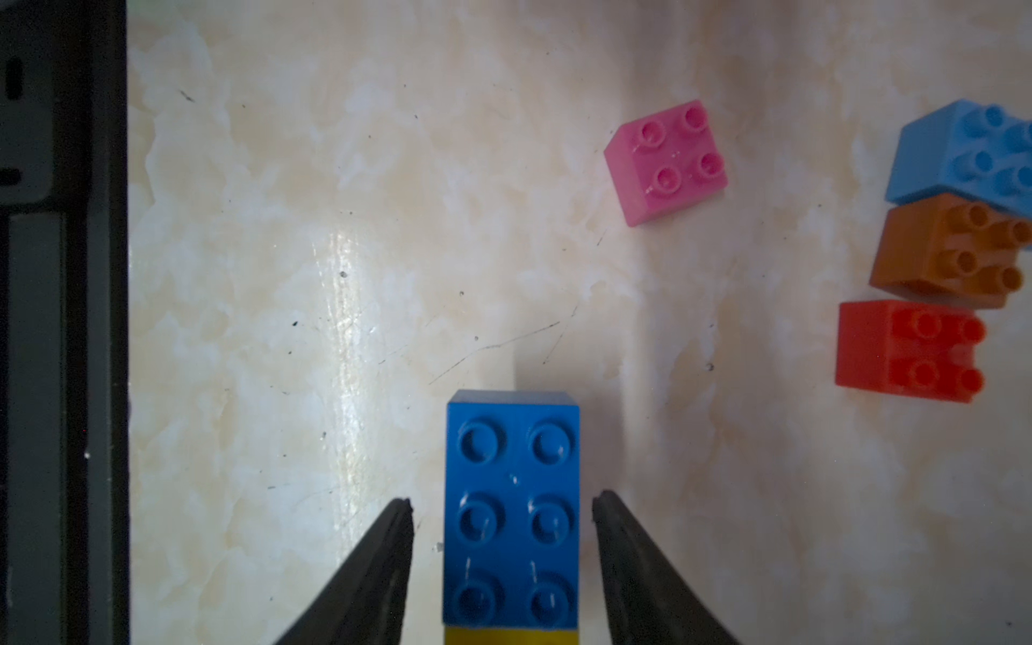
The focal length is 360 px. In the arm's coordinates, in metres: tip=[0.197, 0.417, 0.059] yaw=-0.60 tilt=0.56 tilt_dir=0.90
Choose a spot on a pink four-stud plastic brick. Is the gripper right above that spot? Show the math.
Pink four-stud plastic brick: pixel (667, 161)
Spot straight below the gripper: (508, 520)
Error right in the picture ≈ 0.056 m
Error up in the picture ≈ 0.104 m
Picture right, in the arm's axes = (cos(yaw), sin(yaw)) = (cos(-0.60), sin(-0.60)) = (0.825, -0.565)
Picture up, in the arm's axes = (-sin(yaw), cos(yaw)) = (0.565, 0.825)
Move = error right × picture right + error up × picture up = 0.056 × (0.825, -0.565) + 0.104 × (0.565, 0.825) = (0.105, 0.054) m
Goal = tip + move = (0.197, 0.417) + (0.105, 0.054) = (0.302, 0.471) m
Length of the move = √(0.105² + 0.054²) = 0.118 m
Lined up (within 0.02 m)? 0.118 ≥ 0.02, so no
